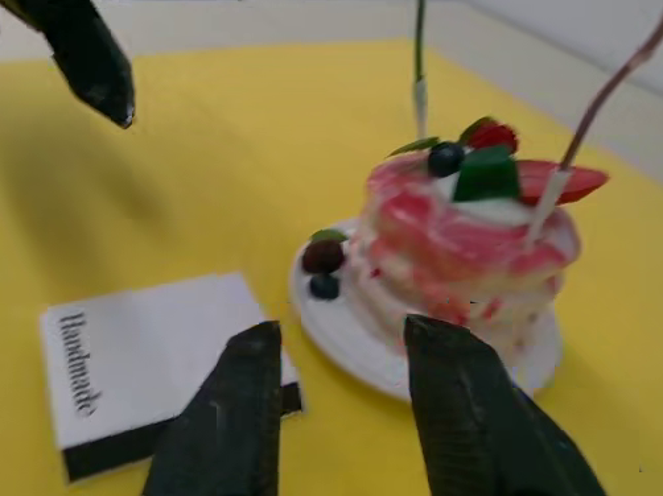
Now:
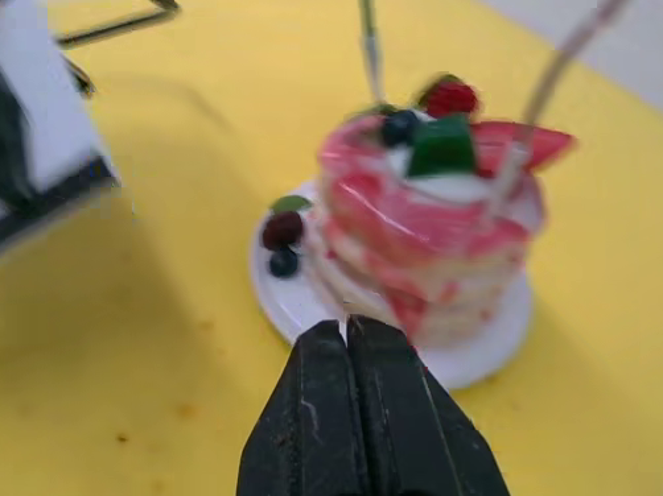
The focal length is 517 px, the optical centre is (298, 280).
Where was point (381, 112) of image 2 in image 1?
[427, 146]
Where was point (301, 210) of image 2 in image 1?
[340, 241]
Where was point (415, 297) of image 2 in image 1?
[457, 314]
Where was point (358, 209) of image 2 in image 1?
[406, 227]
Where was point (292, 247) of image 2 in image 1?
[332, 273]
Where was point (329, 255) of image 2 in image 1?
[374, 274]
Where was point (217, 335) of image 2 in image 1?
hidden
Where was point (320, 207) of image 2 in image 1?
[365, 230]
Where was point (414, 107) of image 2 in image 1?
[457, 142]
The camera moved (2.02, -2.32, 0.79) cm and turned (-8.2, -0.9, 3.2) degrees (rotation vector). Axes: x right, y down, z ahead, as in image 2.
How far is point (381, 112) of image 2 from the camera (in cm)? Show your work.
Same point in image 1: (427, 146)
Lens distortion: small
Without the rotation = (427, 146) rotated by (8.2, 0.9, -3.2) degrees = (432, 55)
Shift in y = 55 - 112 = -57 px
Pixels from centre = 55 - 280 = -225 px
Depth = (focal length × move down - pixels from centre × move ahead) / shift = (517 × (-2.32) - (-225) × 0.79) / (-57) = (-1199.44 - (-177.75)) / (-57) = -1021.69 / (-57) = 17.9 cm
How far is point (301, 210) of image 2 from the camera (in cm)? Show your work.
Same point in image 1: (340, 241)
Lens distortion: small
Without the rotation = (340, 241) rotated by (8.2, 0.9, -3.2) degrees = (345, 163)
Shift in y = 163 - 210 = -47 px
Pixels from centre = 163 - 280 = -117 px
Depth = (focal length × move down - pixels from centre × move ahead) / shift = (517 × (-2.32) - (-117) × 0.79) / (-47) = (-1199.44 - (-92.43)) / (-47) = -1107.01 / (-47) = 23.6 cm
